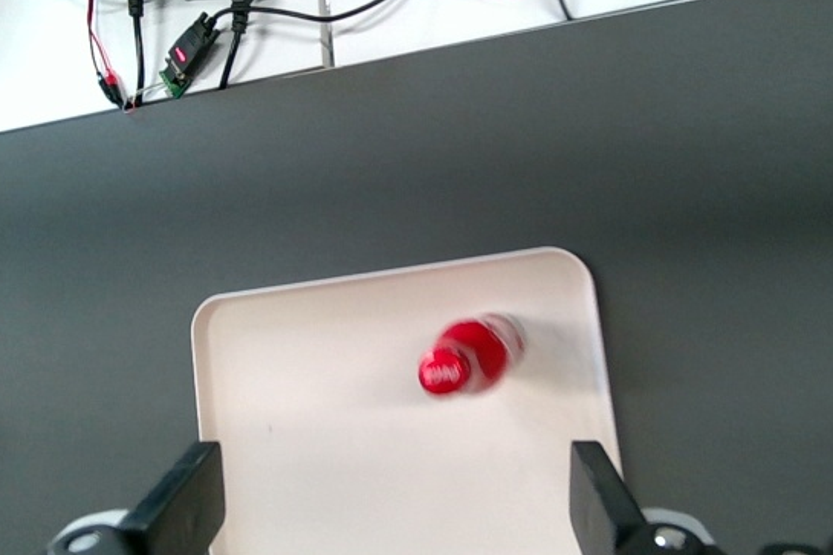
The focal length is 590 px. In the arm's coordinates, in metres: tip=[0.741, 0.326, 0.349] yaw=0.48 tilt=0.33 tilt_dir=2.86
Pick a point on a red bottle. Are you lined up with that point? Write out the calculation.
Red bottle: at (463, 355)
Going straight down, the gripper lands at: (504, 363)
Error right in the image: about -0.018 m
Error up in the image: about 0.009 m
Image right, in the arm's axes = (cos(yaw), sin(yaw)) = (cos(0.48), sin(0.48)) = (0.887, 0.462)
Image up, in the arm's axes = (-sin(yaw), cos(yaw)) = (-0.462, 0.887)
Move = error right * image right + error up * image up = -0.018 * (0.887, 0.462) + 0.009 * (-0.462, 0.887) = (-0.020, 0.000) m
Goal = tip + move = (0.741, 0.326) + (-0.020, 0.000) = (0.721, 0.326) m
Distance to move = sqrt((-0.020)^2 + 0.000^2) = 0.02000 m
Lined up (within 0.02 m)? 0.02000 >= 0.02, so no
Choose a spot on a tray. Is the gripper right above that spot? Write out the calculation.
Tray: at (330, 480)
Going straight down, the gripper lands at: (504, 363)
Error right in the image: about -0.170 m
Error up in the image: about -0.114 m
Image right, in the arm's axes = (cos(yaw), sin(yaw)) = (cos(0.48), sin(0.48)) = (0.887, 0.462)
Image up, in the arm's axes = (-sin(yaw), cos(yaw)) = (-0.462, 0.887)
Move = error right * image right + error up * image up = -0.170 * (0.887, 0.462) + (-0.114) * (-0.462, 0.887) = (-0.098, -0.180) m
Goal = tip + move = (0.741, 0.326) + (-0.098, -0.180) = (0.643, 0.146) m
Distance to move = sqrt((-0.098)^2 + (-0.180)^2) = 0.205 m
Lined up (within 0.02 m)? 0.205 >= 0.02, so no
